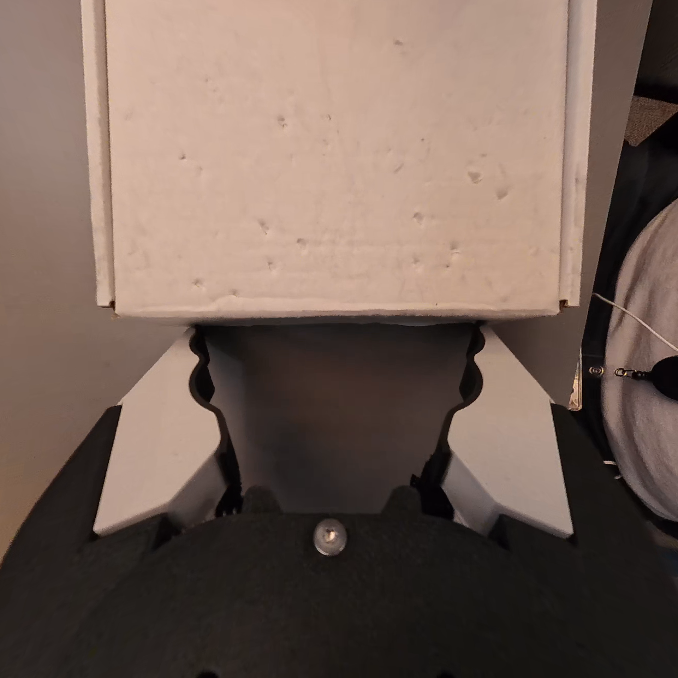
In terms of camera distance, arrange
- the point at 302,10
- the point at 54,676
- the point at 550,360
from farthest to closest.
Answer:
1. the point at 550,360
2. the point at 302,10
3. the point at 54,676

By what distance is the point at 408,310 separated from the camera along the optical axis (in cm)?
9.2

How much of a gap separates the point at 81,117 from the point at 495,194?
0.197 metres

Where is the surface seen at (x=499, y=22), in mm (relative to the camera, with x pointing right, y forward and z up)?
(49, 87, 96)

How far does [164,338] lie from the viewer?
14.7cm

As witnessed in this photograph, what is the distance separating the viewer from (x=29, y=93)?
142 millimetres

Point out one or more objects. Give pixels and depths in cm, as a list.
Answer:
- shut white mailer box [330, 165]: 8.9 cm

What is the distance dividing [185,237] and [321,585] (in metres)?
0.096

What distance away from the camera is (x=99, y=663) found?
3.8 centimetres

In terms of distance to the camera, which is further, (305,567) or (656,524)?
(656,524)

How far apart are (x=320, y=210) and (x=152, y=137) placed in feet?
0.186

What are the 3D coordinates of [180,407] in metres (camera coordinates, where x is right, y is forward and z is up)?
(-0.045, 0.081, -0.020)

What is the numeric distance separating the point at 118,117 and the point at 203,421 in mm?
97

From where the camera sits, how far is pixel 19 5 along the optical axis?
0.140 meters

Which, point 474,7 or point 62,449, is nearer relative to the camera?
point 474,7

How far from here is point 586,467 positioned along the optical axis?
6.5 centimetres

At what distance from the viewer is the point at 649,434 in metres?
0.215

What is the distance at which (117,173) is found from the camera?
0.090m
